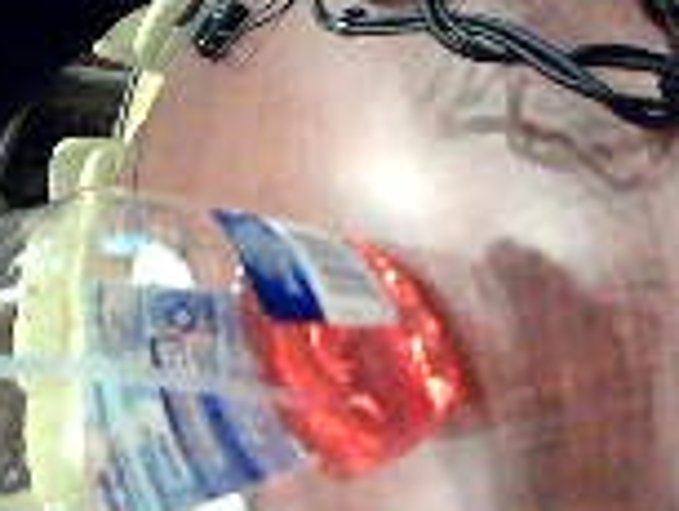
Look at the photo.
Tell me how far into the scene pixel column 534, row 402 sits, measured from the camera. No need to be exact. 13 centimetres
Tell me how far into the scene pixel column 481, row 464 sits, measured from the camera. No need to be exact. 14 centimetres
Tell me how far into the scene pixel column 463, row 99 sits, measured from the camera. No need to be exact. 18 centimetres
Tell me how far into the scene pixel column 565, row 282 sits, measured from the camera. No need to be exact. 13 centimetres
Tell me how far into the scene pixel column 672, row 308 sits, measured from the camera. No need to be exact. 10 centimetres
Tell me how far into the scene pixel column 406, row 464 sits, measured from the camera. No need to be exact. 16 centimetres
